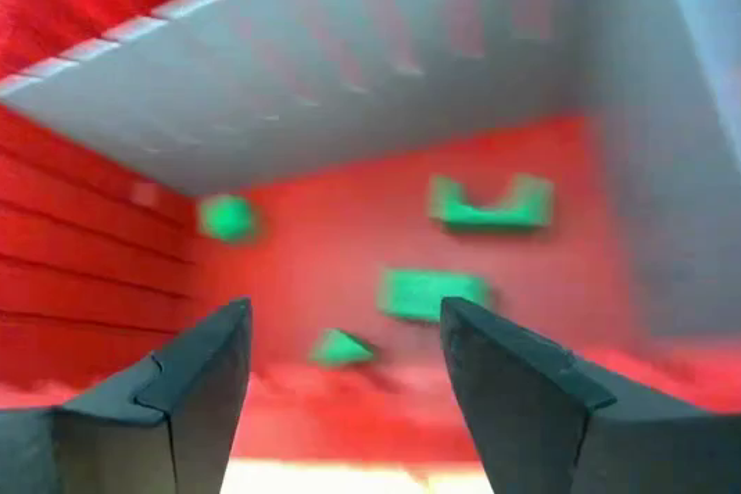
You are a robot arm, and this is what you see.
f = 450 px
| left or right the green block near (415, 287) | right |
| tool tip to the green block near (415, 287) along axis | 0.168 m |
